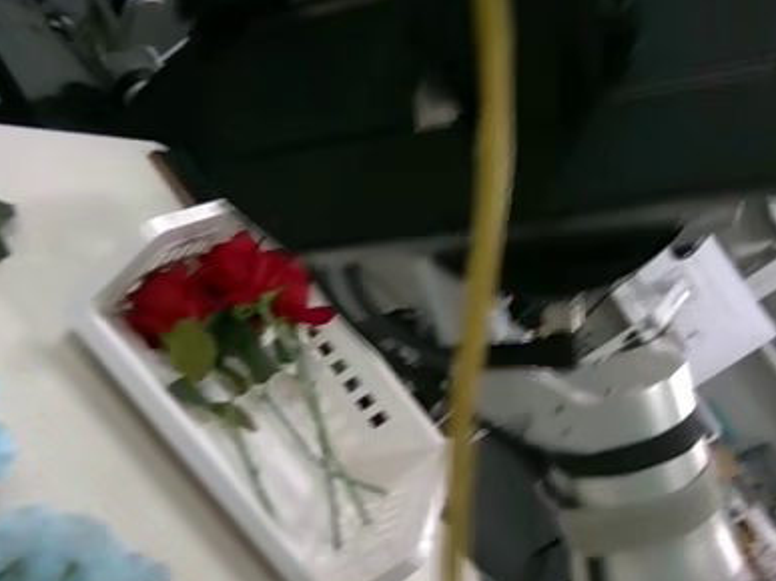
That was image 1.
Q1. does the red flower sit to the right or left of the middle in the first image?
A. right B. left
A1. B

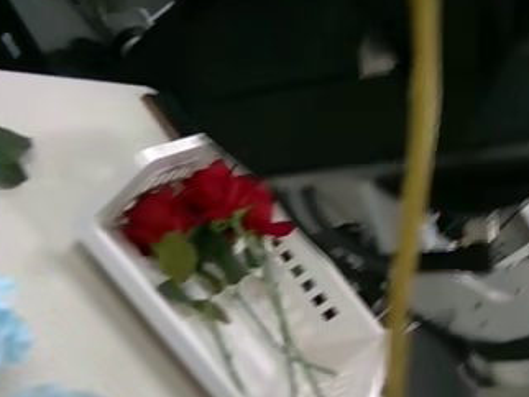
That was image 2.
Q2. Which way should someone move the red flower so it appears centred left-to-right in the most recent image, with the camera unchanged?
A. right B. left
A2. A

